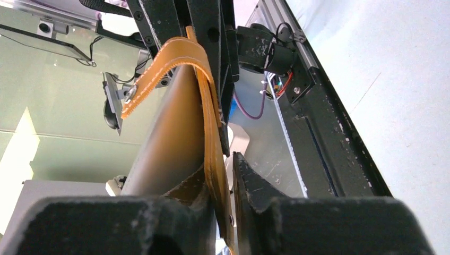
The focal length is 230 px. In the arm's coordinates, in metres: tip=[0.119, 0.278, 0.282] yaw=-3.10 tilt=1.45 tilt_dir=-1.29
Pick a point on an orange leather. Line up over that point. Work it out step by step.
Orange leather: pixel (180, 52)
Where the gripper would land: (433, 186)
Gap right in the image ≈ 0.053 m, ignoring height (the point only appears left of the landing spot because of the viewpoint)
Gap up in the image ≈ 0.022 m
Image right, in the arm's axes = (cos(yaw), sin(yaw)) = (cos(-3.10), sin(-3.10)) = (-0.999, -0.042)
Image up, in the arm's axes = (-sin(yaw), cos(yaw)) = (0.042, -0.999)
Move = gap right · image right + gap up · image up = 0.053 · (-0.999, -0.042) + 0.022 · (0.042, -0.999) = (-0.052, -0.024) m
Target = tip + move = (0.119, 0.278) + (-0.052, -0.024) = (0.067, 0.254) m
Length of the move = √((-0.052)² + (-0.024)²) = 0.057 m
Already lined up (within 0.02 m)? 0.057 ≥ 0.02, so no
